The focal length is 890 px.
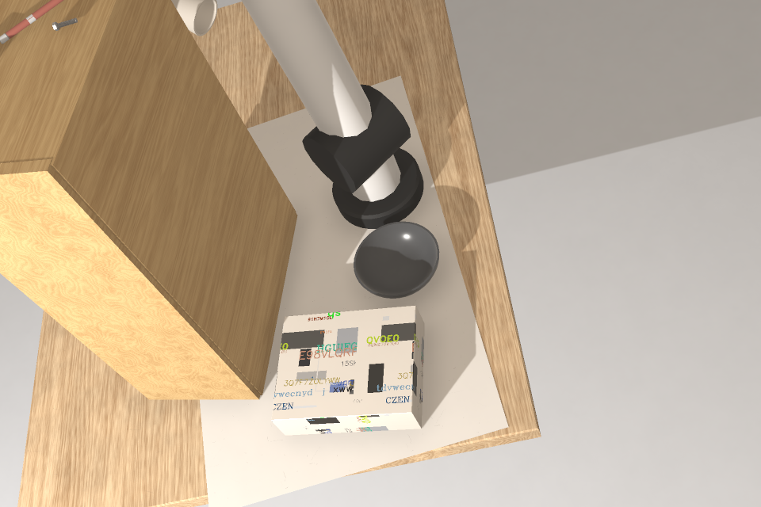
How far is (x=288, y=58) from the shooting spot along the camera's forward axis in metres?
1.135

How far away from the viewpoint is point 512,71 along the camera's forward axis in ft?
7.812

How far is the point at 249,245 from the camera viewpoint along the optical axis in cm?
123.7

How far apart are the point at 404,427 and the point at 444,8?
794mm

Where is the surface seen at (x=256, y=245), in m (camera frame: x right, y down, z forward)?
(-0.176, -0.011, 1.260)

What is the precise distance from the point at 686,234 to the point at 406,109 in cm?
83.7

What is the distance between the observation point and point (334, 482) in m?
1.886

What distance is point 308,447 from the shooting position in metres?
1.195

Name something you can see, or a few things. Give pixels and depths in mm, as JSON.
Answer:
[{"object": "bowl", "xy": [396, 260], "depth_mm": 1316}]

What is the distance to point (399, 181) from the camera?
1351 mm

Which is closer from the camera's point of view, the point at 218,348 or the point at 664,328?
the point at 218,348

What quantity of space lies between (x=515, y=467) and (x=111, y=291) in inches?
41.31

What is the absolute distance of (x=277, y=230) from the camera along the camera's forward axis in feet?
4.379

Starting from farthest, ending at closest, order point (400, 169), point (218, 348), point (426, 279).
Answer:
point (400, 169) > point (426, 279) > point (218, 348)

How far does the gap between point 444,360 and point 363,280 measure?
0.170 m

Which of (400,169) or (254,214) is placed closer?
(254,214)

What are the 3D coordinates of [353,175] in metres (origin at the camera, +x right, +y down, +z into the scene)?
(-0.037, -0.109, 1.242)

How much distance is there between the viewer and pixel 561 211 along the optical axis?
210.2cm
